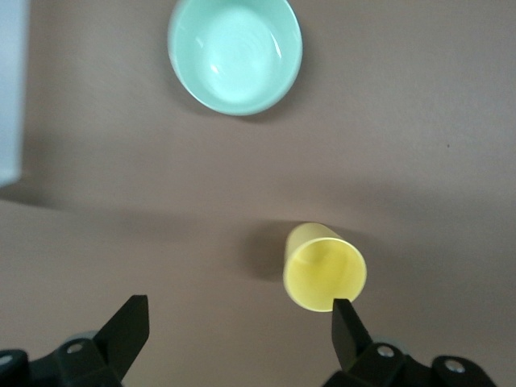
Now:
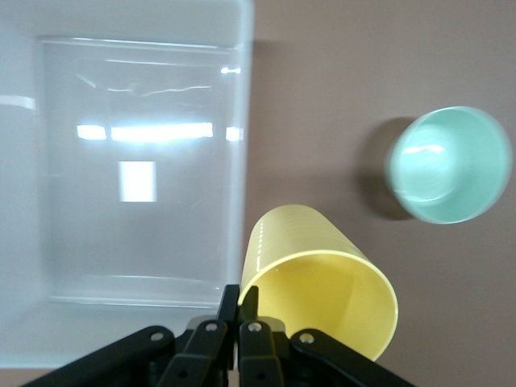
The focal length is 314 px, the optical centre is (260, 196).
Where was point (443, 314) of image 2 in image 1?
[248, 230]
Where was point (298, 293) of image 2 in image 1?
out of view
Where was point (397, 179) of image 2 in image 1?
[206, 66]
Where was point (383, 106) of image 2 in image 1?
out of view
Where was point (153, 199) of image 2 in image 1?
out of view
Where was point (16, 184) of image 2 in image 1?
out of view
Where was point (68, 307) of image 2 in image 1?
out of view
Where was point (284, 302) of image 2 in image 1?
out of view
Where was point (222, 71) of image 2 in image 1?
out of view
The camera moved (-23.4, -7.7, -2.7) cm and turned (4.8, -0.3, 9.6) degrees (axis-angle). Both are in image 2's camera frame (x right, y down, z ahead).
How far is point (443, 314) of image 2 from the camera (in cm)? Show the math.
Same point in image 1: (248, 230)
Lens distortion: small
Corrected for the turn = (248, 230) rotated by (-4.8, 0.3, -9.6) degrees = (258, 258)
Shift in x = 258 − 443 = -185 px
Pixels from centre = 258 − 260 = -2 px
Depth = (focal length × move right − pixels from centre × move ahead) / shift = (314 × (-23.4) − (-2) × (-2.7)) / (-185) = (-7347.6 − 5.4) / (-185) = -7353 / (-185) = 39.7 cm
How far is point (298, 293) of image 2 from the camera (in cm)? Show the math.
Same point in image 1: out of view, so can't triangulate
Depth ≈ 21.9 cm
